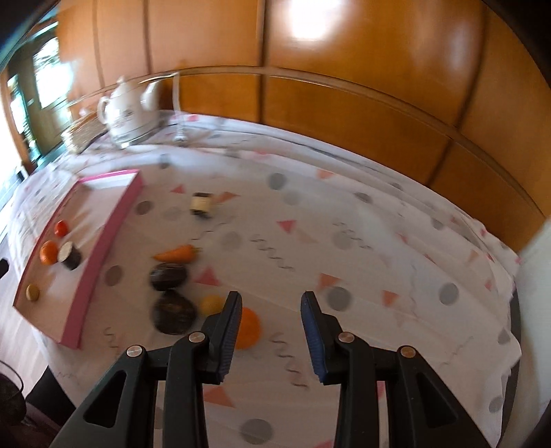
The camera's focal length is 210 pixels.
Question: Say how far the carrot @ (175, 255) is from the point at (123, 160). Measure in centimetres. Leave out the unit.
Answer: 30.8

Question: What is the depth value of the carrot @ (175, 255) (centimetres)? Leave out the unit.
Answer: 23.2

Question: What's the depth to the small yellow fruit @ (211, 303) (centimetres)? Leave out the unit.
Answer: 19.7

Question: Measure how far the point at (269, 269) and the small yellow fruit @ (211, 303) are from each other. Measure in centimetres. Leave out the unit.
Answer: 8.2

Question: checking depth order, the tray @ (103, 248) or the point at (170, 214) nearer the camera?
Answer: tray @ (103, 248)

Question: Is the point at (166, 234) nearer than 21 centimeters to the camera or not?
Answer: No.

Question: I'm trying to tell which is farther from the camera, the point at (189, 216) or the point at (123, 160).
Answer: point at (123, 160)

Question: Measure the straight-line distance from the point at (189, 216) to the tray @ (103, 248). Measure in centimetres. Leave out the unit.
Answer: 13.6

